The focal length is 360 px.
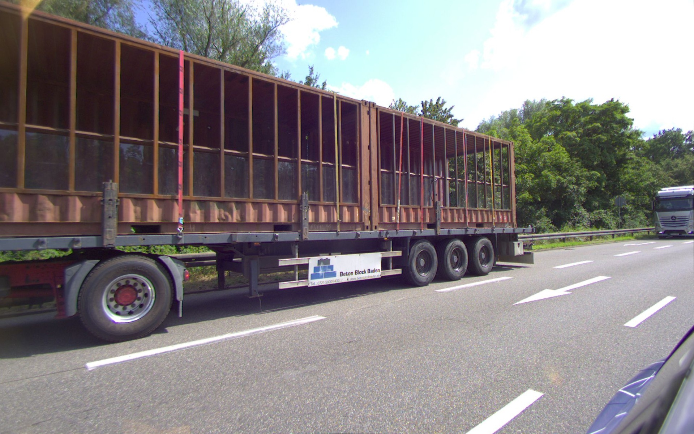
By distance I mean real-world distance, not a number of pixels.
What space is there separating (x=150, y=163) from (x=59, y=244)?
321 cm

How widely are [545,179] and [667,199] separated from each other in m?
11.1

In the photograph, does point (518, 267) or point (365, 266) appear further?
point (518, 267)

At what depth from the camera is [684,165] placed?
49.3 meters

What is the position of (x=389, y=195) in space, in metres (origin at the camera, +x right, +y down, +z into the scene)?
(1.43, -0.52, 10.96)

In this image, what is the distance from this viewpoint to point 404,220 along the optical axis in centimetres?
788

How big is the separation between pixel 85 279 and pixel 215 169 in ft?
12.7

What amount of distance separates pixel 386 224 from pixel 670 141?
6854 cm

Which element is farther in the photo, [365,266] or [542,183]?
[542,183]

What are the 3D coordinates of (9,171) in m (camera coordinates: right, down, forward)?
(-5.36, -0.64, 5.77)

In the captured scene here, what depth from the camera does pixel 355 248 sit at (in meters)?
7.70

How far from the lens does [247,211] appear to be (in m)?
5.71

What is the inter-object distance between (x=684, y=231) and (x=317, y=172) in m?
31.5

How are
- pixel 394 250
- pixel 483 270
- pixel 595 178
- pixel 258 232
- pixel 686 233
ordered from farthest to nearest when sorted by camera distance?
pixel 595 178
pixel 686 233
pixel 483 270
pixel 394 250
pixel 258 232

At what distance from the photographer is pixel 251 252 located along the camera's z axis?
6281mm

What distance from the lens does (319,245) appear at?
7.17 metres

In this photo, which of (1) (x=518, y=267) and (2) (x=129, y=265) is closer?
(2) (x=129, y=265)

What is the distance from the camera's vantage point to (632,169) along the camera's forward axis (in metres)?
39.3

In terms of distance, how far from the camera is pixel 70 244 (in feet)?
14.0

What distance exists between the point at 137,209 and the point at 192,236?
2.52ft

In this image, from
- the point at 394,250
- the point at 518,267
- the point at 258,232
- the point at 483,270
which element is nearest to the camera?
the point at 258,232

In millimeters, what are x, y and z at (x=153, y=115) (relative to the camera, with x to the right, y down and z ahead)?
(-3724, -1839, 7074)

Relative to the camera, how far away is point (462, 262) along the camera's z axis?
367 inches
